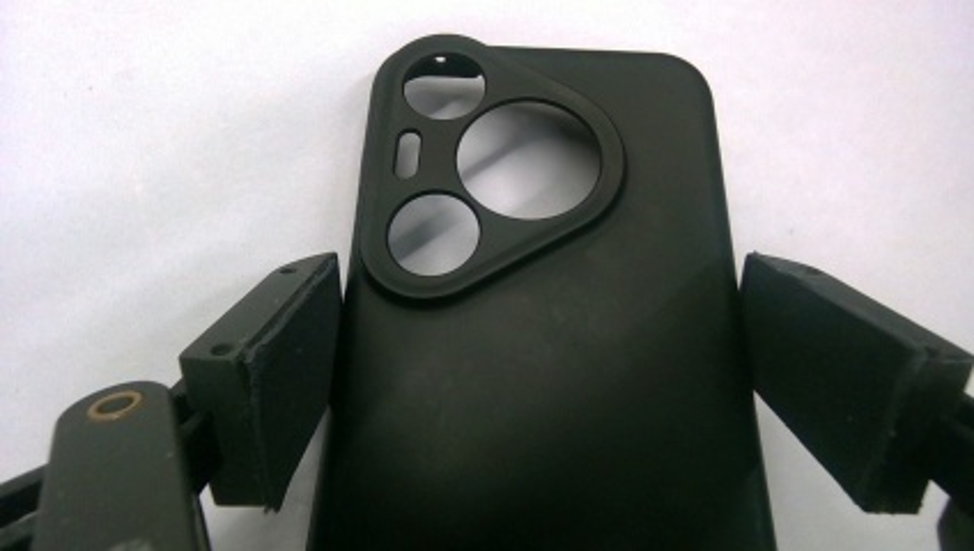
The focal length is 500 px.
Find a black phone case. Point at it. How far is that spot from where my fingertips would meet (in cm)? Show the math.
Where the fingertips would meet: pixel (531, 284), depth ≈ 11.2 cm
Black phone case: pixel (543, 428), depth ≈ 8.1 cm
Forward = object depth - fingertip depth = 8.1 - 11.2 = -3.1 cm
Right of the fingertips ≈ -0.1 cm
Down from the fingertips ≈ 2.3 cm
Total distance = √(forward² + right² + down²) = √((-3.1)² + (-0.1)² + 2.3²) = 3.9 cm
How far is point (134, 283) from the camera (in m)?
0.103
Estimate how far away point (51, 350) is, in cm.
9.7
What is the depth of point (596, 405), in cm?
8.2
